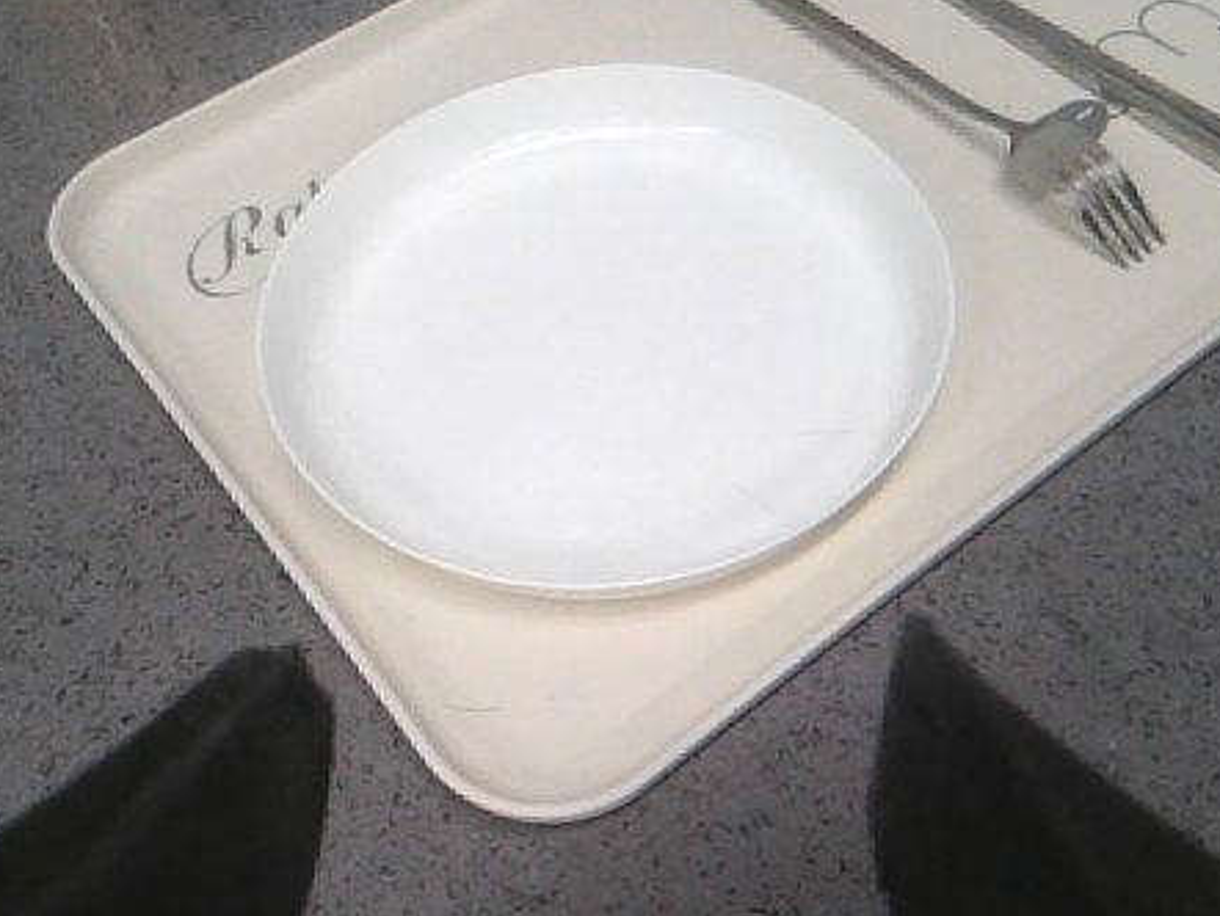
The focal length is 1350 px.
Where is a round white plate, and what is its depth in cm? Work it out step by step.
Position in the image: (608, 321)
Opposite edges: (260, 329), (950, 329)
Span in the image = 950 - 260 = 690 px
Physical span: about 18.3 cm
Depth = focal length * physical span / span in the image = 1350 * 18.3 / 690 = 35.8 cm
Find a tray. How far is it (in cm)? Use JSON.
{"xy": [547, 707], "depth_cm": 31.2}
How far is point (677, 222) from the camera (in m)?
0.399
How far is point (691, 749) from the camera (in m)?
0.296
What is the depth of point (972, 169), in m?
0.405
